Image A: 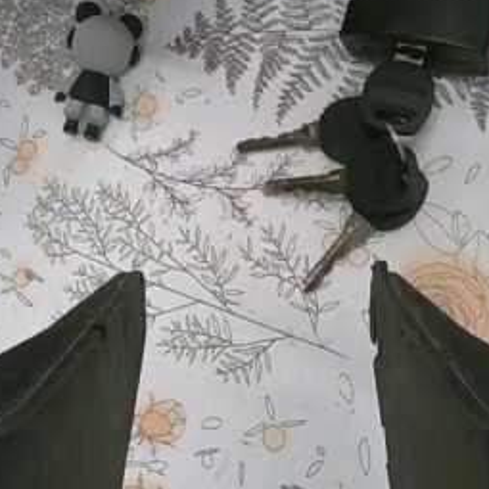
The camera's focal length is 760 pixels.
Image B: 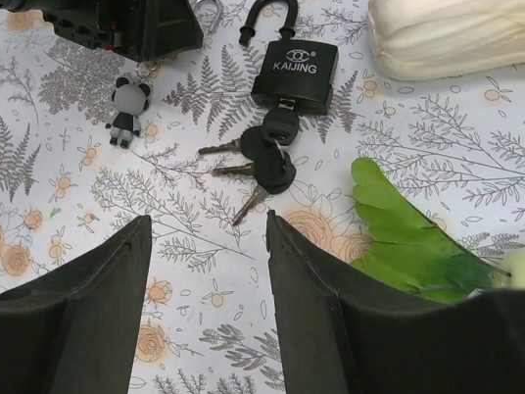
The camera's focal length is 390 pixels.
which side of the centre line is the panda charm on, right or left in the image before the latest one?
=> left
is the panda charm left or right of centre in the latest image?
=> left
